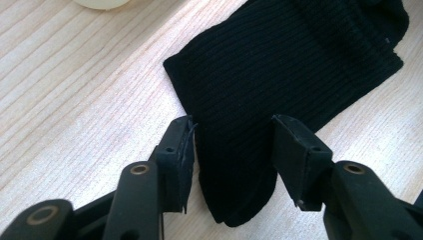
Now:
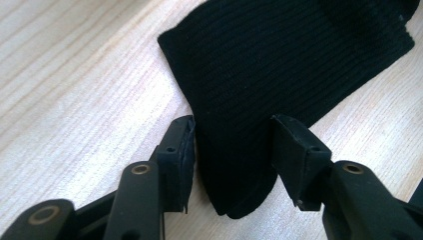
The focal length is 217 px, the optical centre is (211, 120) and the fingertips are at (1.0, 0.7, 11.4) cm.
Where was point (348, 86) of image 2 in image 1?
[340, 103]
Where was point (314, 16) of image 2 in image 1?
[305, 40]
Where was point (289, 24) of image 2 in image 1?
[283, 47]
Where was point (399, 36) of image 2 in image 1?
[386, 57]
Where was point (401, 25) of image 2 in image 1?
[389, 47]
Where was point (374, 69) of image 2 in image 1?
[364, 88]
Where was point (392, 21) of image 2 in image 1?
[379, 44]
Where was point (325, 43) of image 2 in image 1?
[317, 64]
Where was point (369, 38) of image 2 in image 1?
[356, 59]
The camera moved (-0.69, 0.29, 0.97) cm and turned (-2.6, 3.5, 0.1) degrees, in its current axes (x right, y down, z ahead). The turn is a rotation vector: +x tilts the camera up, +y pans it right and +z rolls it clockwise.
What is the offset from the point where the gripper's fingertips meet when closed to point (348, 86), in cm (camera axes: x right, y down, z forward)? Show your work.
Same point in image 1: (340, 103)
Lens distortion: small
Corrected for the turn = (340, 103) rotated by (2.6, -3.5, -0.1) degrees = (323, 94)
Disparity in x = 323 - 348 = -25 px
Pixels from centre = 323 - 211 = 112 px
Depth = (focal length * move right - pixels from centre * move ahead) / disparity = (217 * (-0.69) - 112 * 0.97) / (-25) = (-149.73 - 108.64) / (-25) = -258.37 / (-25) = 10.3 cm
Right of the camera = (x - centre x) * depth / focal length = (348 - 211) * 10.3 / 217 = 6.5 cm
Down from the camera = (y - centre y) * depth / focal length = (86 - 120) * 10.3 / 217 = -1.6 cm
From the fingertips = (right, down, depth) - fingertips = (6.5, -1.6, 10.3) - (1.0, 0.7, 11.4) = (5.5, -2.3, -1.1) cm
Between the fingers? no
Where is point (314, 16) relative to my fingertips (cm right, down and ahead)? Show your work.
Same point in image 1: (305, 40)
Lens distortion: small
Corrected for the turn = (305, 40) rotated by (2.6, -3.5, -0.1) degrees = (291, 31)
Disparity in x = 291 - 314 = -23 px
Pixels from centre = 291 - 211 = 80 px
Depth = (focal length * move right - pixels from centre * move ahead) / disparity = (217 * (-0.69) - 80 * 0.97) / (-23) = (-149.73 - 77.6) / (-23) = -227.33 / (-23) = 9.9 cm
Right of the camera = (x - centre x) * depth / focal length = (314 - 211) * 9.9 / 217 = 4.7 cm
Down from the camera = (y - centre y) * depth / focal length = (16 - 120) * 9.9 / 217 = -4.7 cm
From the fingertips = (right, down, depth) - fingertips = (4.7, -4.7, 9.9) - (1.0, 0.7, 11.4) = (3.7, -5.4, -1.5) cm
Between the fingers? no
